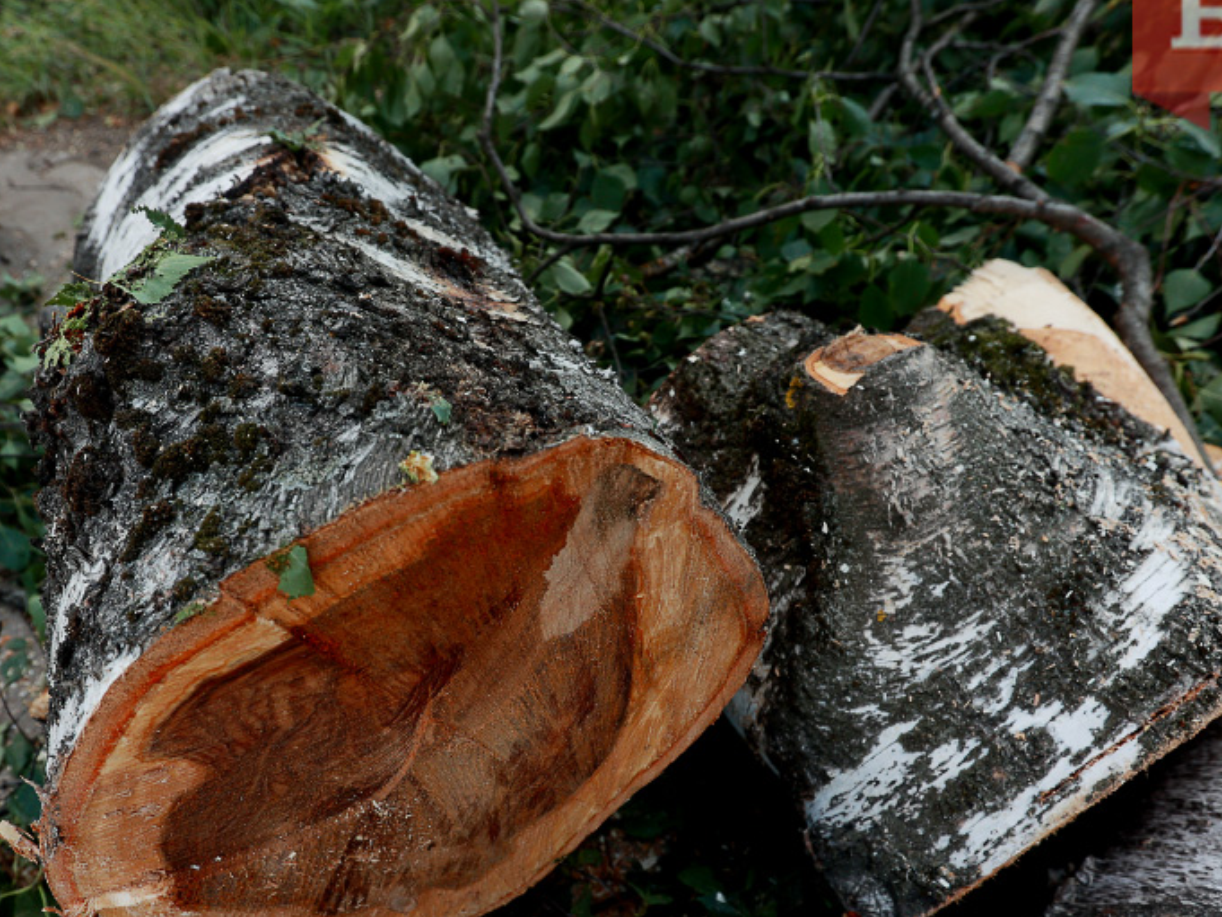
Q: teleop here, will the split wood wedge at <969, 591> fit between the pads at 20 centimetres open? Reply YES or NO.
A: NO
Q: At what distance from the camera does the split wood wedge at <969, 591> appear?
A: Approx. 65.9 centimetres
